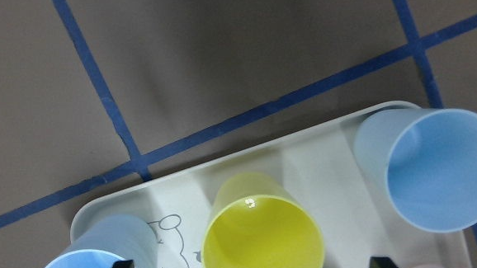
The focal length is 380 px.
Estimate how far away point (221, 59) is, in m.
0.297
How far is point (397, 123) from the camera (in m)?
0.241
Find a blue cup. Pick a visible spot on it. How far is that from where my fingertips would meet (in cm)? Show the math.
Where the fingertips would meet: pixel (249, 267), depth ≈ 16.0 cm
Blue cup: pixel (420, 153), depth ≈ 29.3 cm
Forward = object depth - fingertip depth = 29.3 - 16.0 = 13.3 cm
Right of the fingertips ≈ 14.1 cm
Down from the fingertips ≈ -3.9 cm
Total distance = √(forward² + right² + down²) = √(13.3² + 14.1² + (-3.9)²) = 19.8 cm
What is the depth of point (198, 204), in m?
0.316
